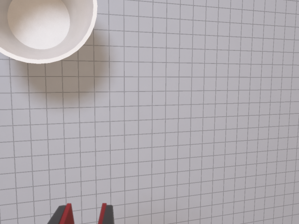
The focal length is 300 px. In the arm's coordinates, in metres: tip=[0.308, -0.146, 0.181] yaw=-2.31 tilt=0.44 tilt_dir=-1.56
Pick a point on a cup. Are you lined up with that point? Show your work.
Cup: pixel (45, 28)
Where the gripper would land: (65, 125)
Gap right in the image ≈ -0.015 m
Gap up in the image ≈ 0.098 m
Image right, in the arm's axes = (cos(yaw), sin(yaw)) = (cos(-2.31), sin(-2.31)) = (-0.674, -0.739)
Image up, in the arm's axes = (-sin(yaw), cos(yaw)) = (0.739, -0.674)
Move = gap right × image right + gap up × image up = -0.015 × (-0.674, -0.739) + 0.098 × (0.739, -0.674) = (0.083, -0.055) m
New position = tip + move = (0.308, -0.146) + (0.083, -0.055) = (0.391, -0.201) m
Length of the move = √(0.083² + (-0.055)²) = 0.100 m
Lined up (within 0.02 m)? 0.100 ≥ 0.02, so no
